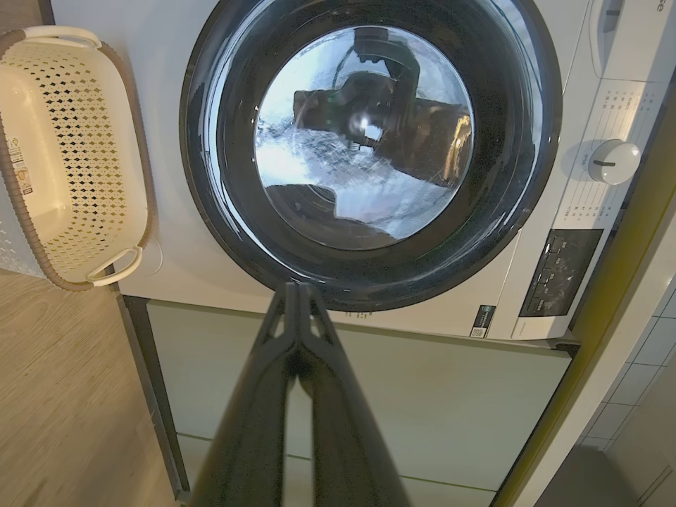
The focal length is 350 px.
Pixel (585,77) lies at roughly 429 mm from the camera.
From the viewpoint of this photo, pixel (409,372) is 646 mm away.
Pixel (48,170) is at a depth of 484 mm.
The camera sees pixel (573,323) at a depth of 594 mm.
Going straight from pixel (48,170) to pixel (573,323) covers 870 mm.
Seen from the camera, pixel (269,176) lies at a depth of 509 mm.
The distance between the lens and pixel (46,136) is 472 mm.
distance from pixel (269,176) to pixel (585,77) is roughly 415 mm
